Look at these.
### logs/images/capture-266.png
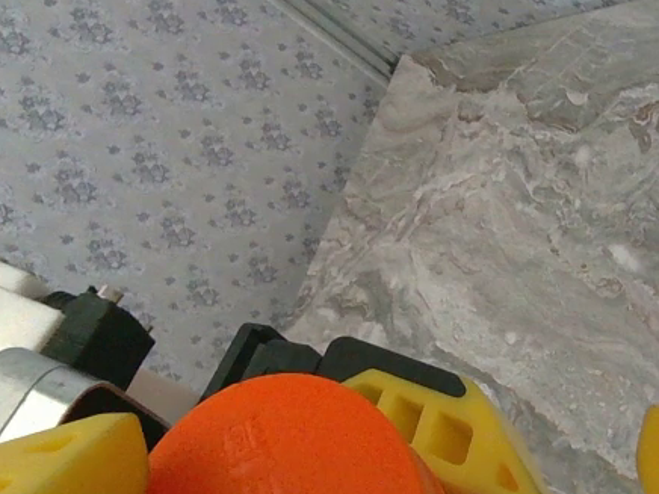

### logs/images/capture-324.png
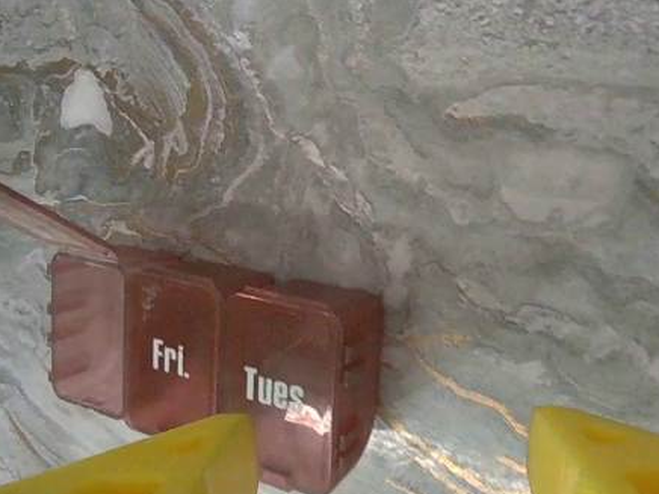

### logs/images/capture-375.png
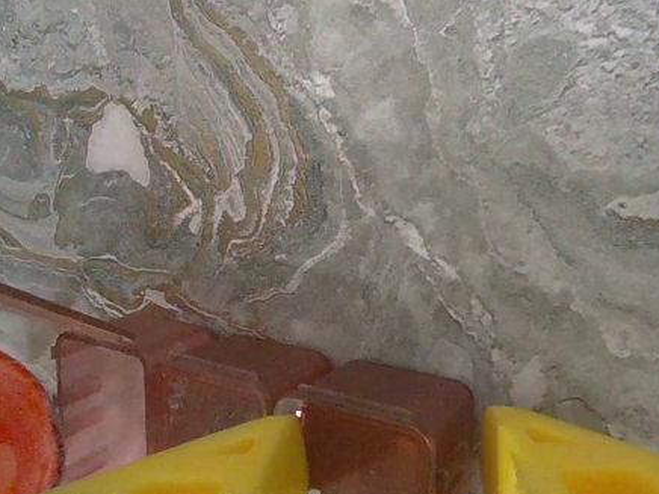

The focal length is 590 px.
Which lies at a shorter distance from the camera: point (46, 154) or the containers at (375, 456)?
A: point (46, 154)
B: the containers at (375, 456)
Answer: B
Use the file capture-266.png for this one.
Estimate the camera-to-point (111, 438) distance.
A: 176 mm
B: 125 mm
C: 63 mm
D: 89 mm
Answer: D
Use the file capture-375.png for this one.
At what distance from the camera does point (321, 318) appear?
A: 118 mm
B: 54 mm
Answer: A
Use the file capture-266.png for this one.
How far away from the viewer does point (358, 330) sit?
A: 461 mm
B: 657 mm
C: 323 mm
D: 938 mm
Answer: B
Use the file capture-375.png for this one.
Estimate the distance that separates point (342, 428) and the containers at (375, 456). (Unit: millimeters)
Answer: 7 mm
